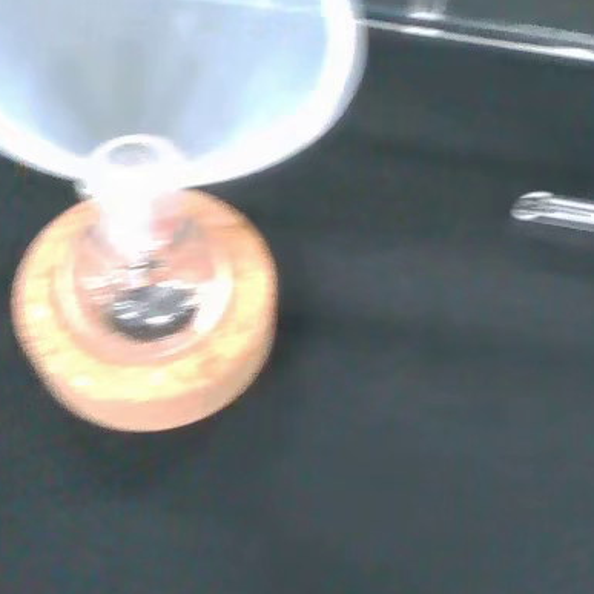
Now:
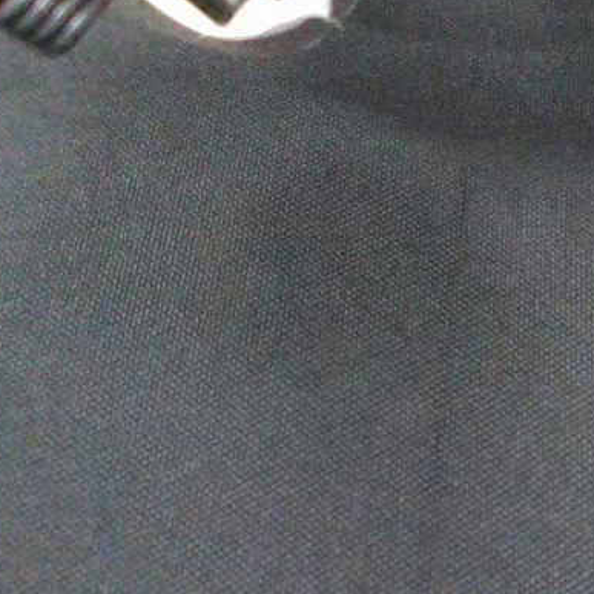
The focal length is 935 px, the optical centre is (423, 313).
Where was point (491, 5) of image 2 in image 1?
out of view
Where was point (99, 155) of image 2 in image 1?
out of view
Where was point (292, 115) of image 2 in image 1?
out of view
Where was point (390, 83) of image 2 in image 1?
out of view
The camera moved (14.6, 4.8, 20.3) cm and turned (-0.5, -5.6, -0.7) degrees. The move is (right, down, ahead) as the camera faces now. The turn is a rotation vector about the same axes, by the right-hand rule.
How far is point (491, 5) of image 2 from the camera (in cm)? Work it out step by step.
Same point in image 1: out of view, so can't triangulate
Estimated depth ≈ 15.3 cm
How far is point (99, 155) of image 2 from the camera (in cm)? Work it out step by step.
Same point in image 1: out of view, so can't triangulate
Estimated depth ≈ 13.6 cm
